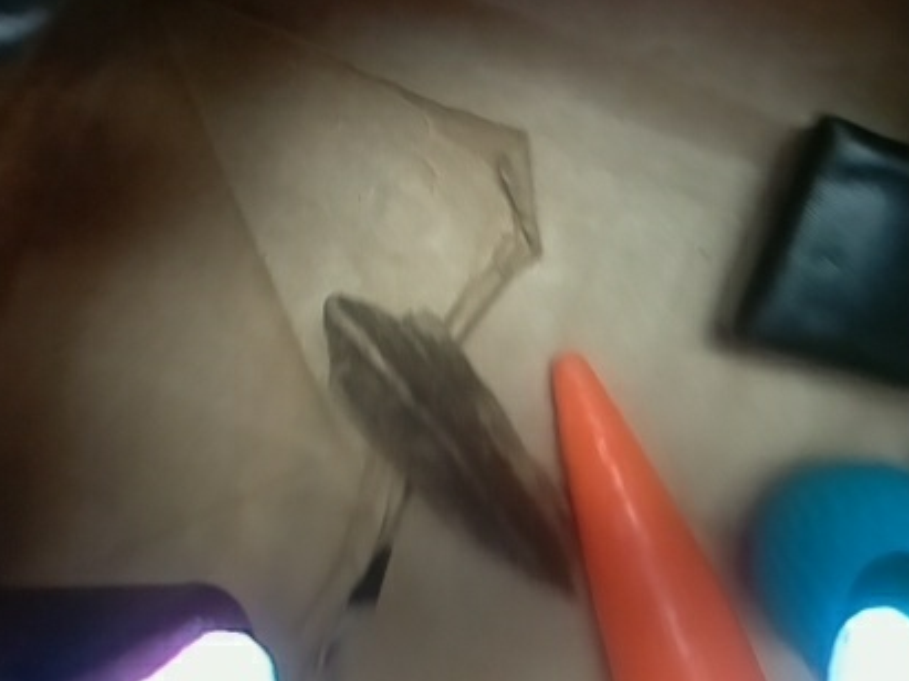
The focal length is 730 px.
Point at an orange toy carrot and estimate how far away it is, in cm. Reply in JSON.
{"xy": [653, 606], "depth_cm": 14.1}
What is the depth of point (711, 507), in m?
0.153
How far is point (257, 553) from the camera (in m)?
0.151
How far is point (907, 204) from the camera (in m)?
0.132
